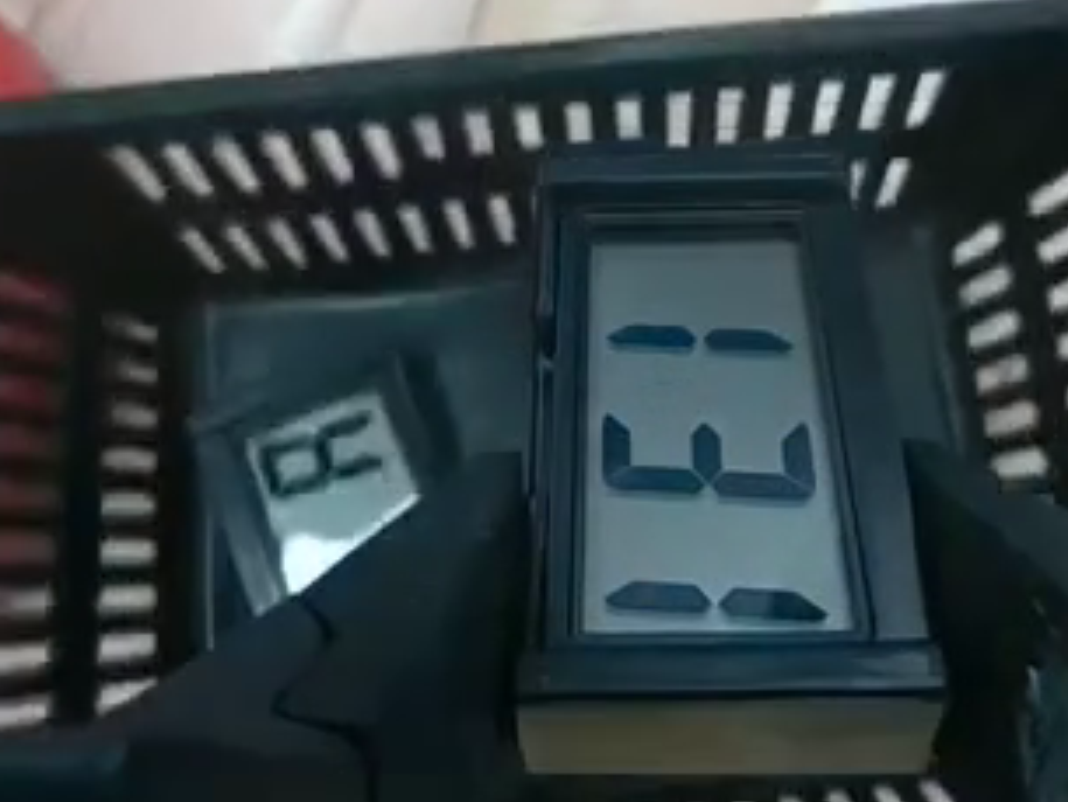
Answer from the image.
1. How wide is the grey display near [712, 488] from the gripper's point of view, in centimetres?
2.1
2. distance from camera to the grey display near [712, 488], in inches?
3.8
